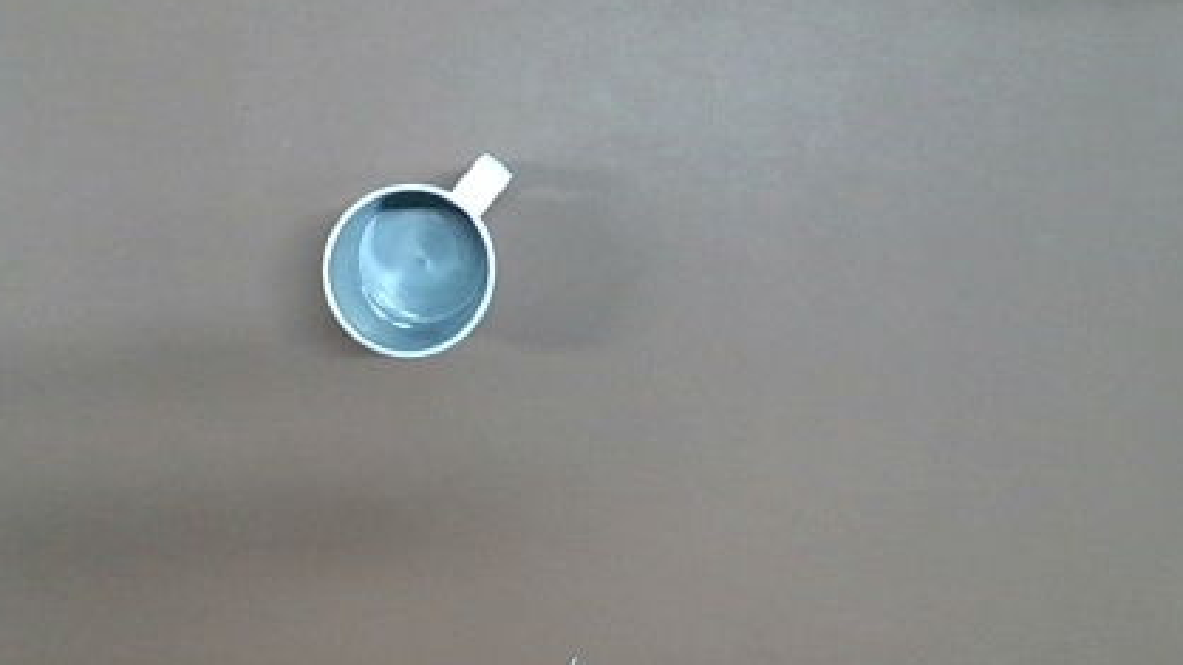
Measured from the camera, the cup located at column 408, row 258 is 60.9 centimeters away.
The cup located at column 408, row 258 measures 9.3 centimeters across.
